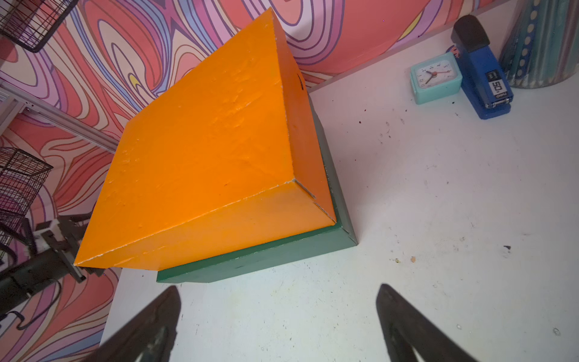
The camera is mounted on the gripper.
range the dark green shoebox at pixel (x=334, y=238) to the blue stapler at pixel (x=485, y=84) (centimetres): 30
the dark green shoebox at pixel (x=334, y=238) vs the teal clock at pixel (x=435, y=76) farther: teal clock
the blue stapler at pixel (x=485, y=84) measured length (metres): 0.16
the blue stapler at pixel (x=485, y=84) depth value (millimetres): 292
